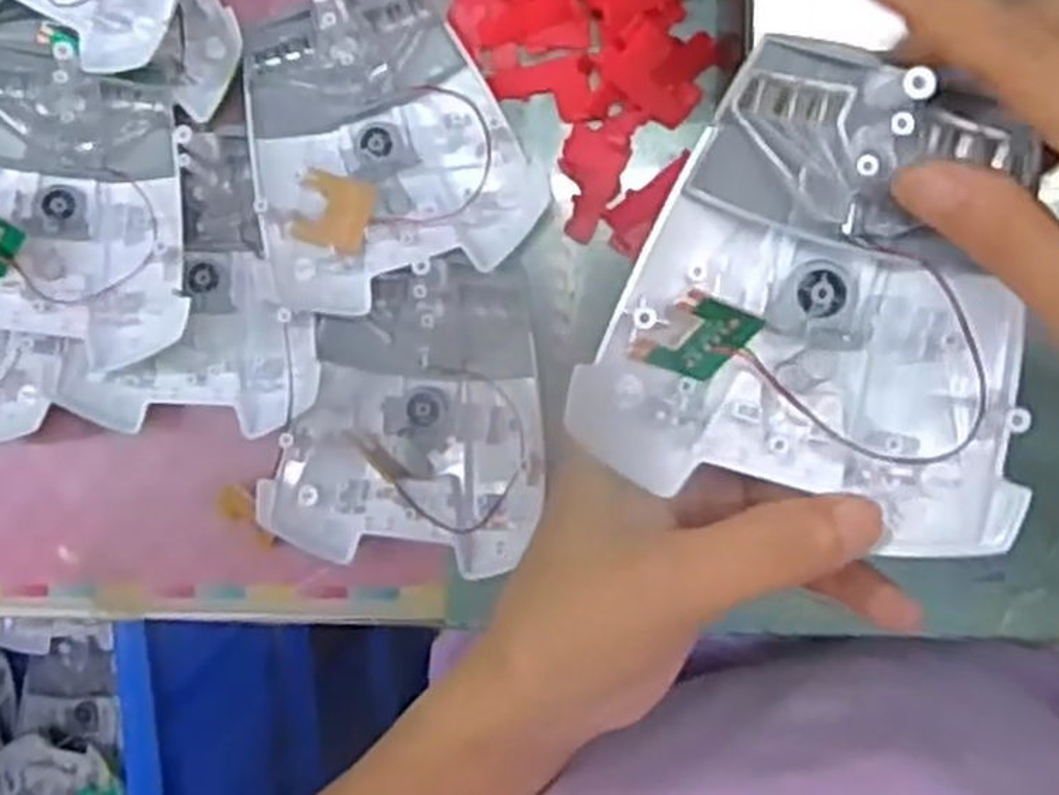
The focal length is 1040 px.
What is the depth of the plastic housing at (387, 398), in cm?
36.8
